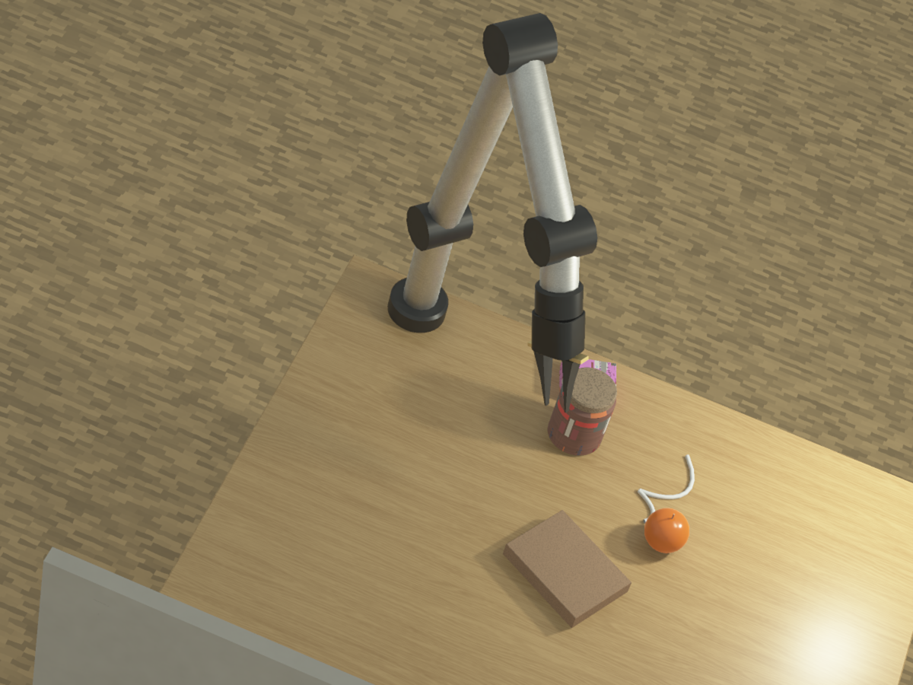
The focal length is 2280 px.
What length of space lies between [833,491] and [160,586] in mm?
1136

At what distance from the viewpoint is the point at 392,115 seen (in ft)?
15.02

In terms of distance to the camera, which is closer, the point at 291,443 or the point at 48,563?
the point at 48,563

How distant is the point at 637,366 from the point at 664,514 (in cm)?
110.8

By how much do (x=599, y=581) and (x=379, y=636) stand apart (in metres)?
0.32

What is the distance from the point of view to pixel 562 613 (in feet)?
10.16

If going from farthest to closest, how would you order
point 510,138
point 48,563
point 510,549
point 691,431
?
1. point 510,138
2. point 691,431
3. point 510,549
4. point 48,563

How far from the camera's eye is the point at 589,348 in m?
4.28

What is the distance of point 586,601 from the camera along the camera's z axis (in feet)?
10.16

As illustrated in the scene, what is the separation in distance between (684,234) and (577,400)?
4.500 feet

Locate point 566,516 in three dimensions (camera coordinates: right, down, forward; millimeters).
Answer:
(153, 242, 3184)

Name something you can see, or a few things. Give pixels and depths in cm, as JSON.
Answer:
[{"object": "box", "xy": [567, 568], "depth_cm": 312.7}]

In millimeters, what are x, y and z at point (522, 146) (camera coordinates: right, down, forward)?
(85, -253, 2947)

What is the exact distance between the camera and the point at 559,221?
2.95 metres

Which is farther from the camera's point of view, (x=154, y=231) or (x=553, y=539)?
(x=154, y=231)

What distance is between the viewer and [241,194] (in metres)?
4.36

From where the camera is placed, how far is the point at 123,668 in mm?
2453

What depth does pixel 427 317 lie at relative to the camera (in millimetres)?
3361
